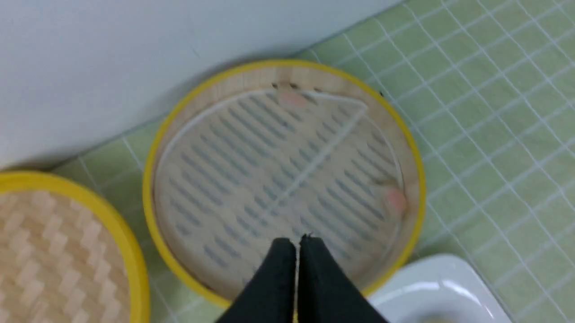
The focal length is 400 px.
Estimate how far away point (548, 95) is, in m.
0.51
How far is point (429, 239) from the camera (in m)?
0.43
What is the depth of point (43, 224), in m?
0.36
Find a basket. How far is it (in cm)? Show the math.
Location: (150, 184)
Edge pixels: (142, 191), (423, 171)
Size in pixels = √((423 - 142)² + (191 - 171)²) = 282 px
Real size ≈ 25.9 cm
Depth = focal length × real size / size in pixels = 400 × 25.9 / 282 = 36.7 cm
